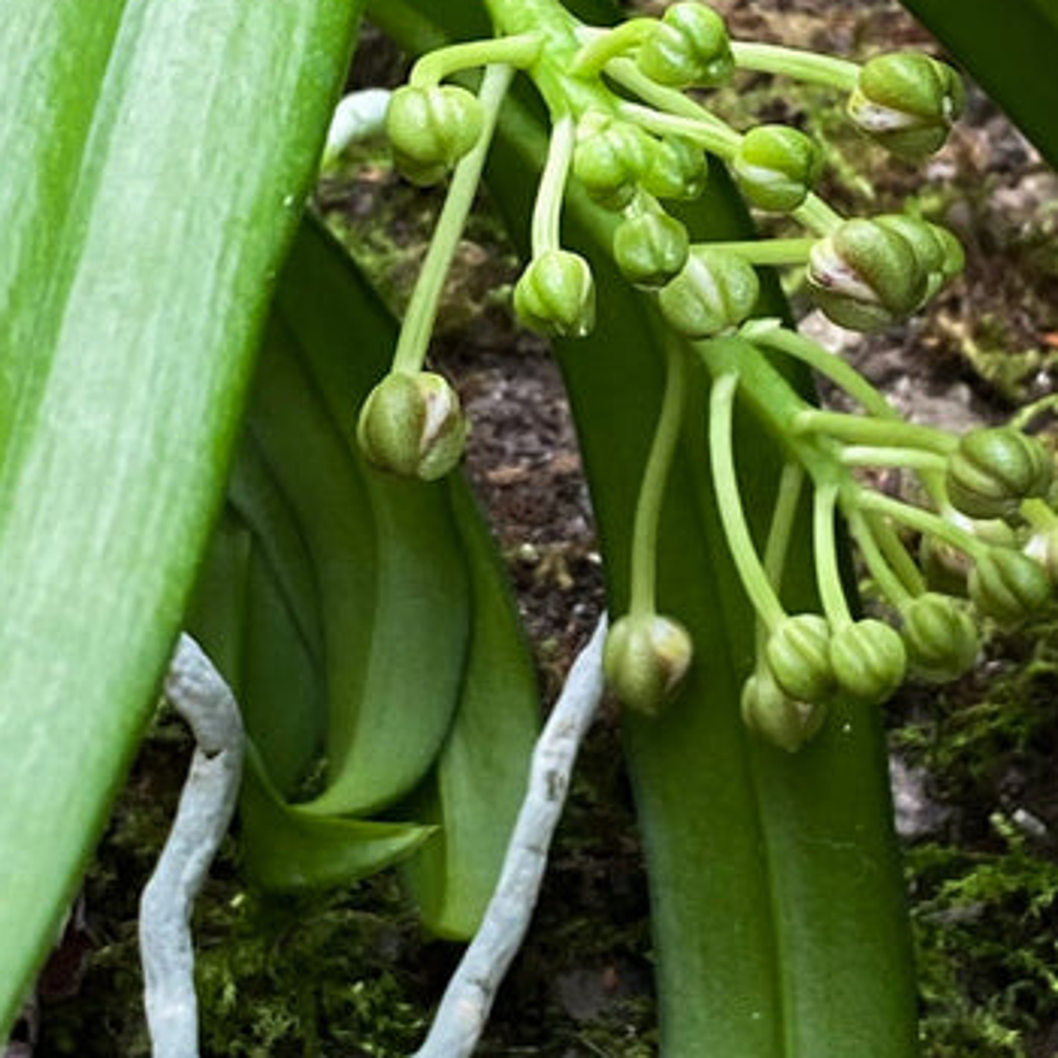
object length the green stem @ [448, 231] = 2 cm.
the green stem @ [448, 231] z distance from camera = 24 cm.
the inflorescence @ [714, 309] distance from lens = 24 cm.
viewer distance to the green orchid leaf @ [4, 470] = 21 cm.
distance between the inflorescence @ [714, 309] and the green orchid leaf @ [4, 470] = 6 cm.
